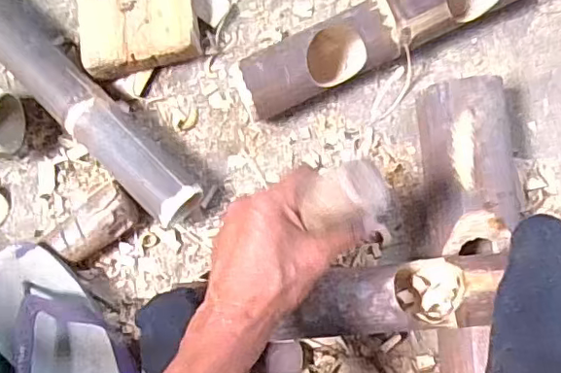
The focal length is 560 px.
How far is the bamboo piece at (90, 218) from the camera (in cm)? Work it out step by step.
Edge pixels: (60, 257), (129, 196)
Physical size ≈ 9.1 cm
Size in pixels = √((129 - 60)² + (257 - 196)²) = 92 px
Distance = focal length · physical size / size in pixels = 560 · 9.1 / 92 = 55.4 cm
